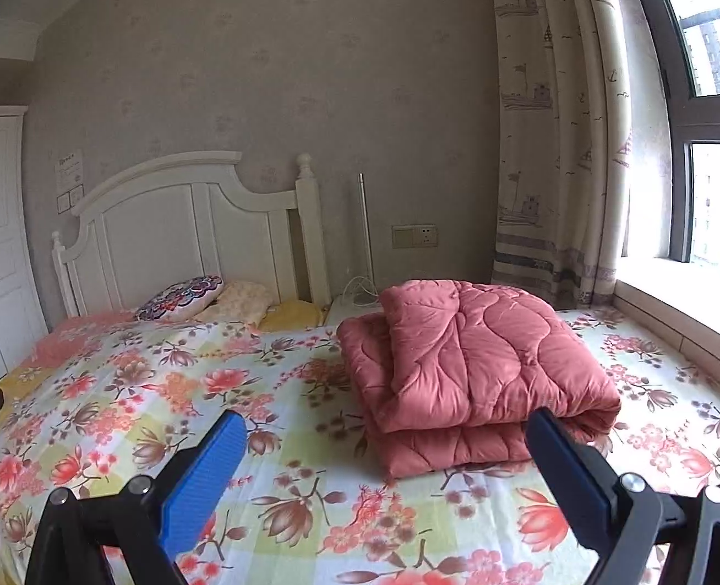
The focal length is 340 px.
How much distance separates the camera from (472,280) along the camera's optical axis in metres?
1.295

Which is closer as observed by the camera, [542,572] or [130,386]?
[542,572]

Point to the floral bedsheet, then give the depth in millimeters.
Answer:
(333,534), 234 millimeters

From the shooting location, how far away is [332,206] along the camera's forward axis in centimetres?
124.6

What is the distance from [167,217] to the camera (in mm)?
1249

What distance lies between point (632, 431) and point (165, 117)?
5.705 ft

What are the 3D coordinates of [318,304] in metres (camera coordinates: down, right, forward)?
(0.044, -0.159, 1.299)

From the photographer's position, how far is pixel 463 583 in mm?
172

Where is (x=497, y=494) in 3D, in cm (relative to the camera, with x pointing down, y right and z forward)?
(18.1, 12.2, 24.8)

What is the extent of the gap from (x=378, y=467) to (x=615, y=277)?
0.619 meters

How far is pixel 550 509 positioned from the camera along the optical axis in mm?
216

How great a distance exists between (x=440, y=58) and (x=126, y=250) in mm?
1548

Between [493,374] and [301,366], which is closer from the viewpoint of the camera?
[493,374]

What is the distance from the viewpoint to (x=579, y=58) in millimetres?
549

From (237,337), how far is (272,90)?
100.7 cm

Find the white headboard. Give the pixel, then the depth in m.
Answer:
(184,225), 1.257 m

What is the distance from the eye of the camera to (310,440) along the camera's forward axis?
35.8cm

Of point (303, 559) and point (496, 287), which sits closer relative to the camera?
point (303, 559)

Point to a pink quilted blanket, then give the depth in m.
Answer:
(476,363), 0.286 m

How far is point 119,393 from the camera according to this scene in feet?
1.314
